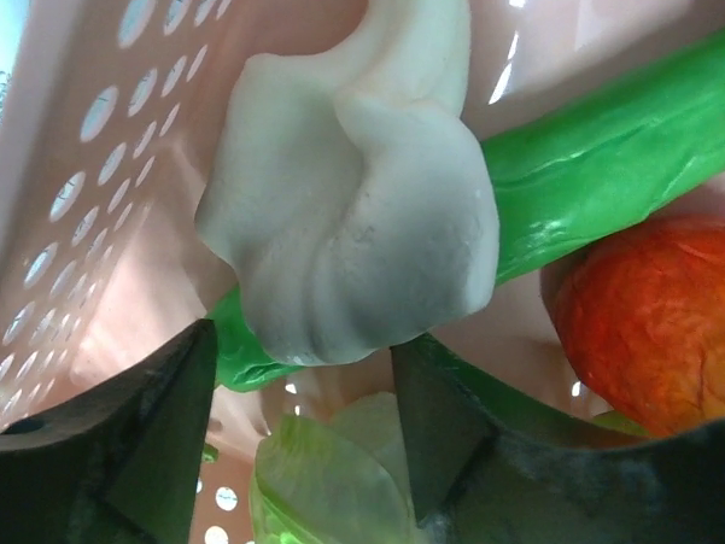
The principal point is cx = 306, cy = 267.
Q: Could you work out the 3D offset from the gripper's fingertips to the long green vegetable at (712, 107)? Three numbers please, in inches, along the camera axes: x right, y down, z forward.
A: (3.5, -2.1, -1.5)
